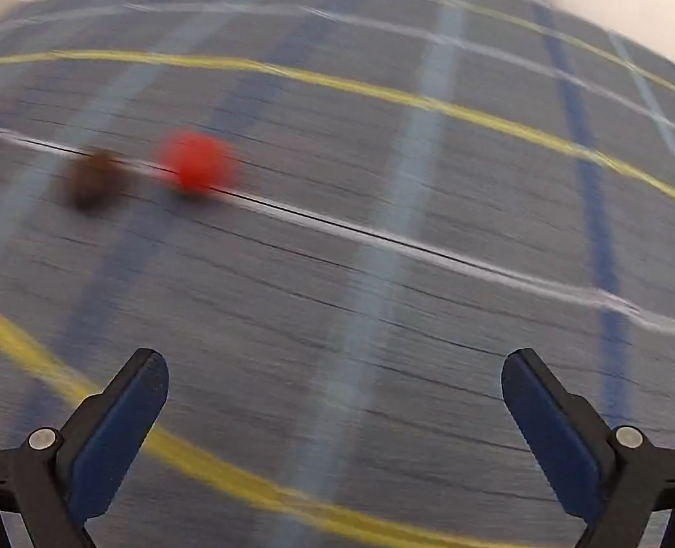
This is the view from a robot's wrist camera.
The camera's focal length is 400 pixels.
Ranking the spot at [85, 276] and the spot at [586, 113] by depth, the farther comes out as the spot at [586, 113].
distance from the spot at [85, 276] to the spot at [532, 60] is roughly 350 mm
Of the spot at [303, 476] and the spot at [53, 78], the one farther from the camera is the spot at [53, 78].
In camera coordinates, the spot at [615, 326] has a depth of 147 mm.
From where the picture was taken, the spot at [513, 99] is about 234 mm away.
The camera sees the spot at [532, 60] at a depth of 272 mm.
